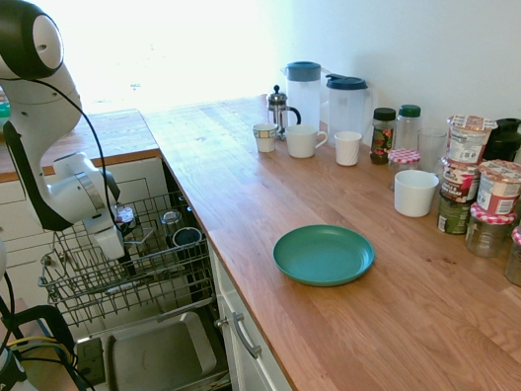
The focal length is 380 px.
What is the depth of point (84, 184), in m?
0.836
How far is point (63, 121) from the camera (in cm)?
69.7
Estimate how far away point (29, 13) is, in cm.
50.6
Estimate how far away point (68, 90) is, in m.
0.678
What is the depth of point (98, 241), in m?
0.924
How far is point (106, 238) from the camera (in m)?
0.929
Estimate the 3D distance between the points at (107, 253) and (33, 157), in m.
0.294
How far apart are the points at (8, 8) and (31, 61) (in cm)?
6.4
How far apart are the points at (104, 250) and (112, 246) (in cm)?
2.2
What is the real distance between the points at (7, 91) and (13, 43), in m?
0.186
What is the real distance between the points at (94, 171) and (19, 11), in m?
0.404
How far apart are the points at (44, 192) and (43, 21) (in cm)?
37.0
